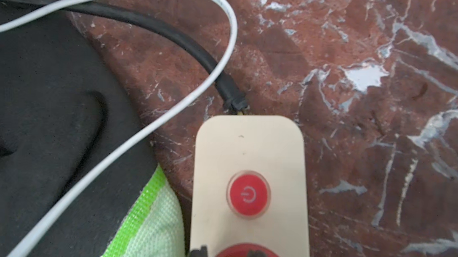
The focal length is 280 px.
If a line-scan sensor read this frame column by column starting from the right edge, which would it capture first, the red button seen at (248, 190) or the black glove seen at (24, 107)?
the red button

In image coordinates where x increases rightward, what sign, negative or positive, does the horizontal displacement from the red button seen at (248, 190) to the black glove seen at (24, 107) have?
negative

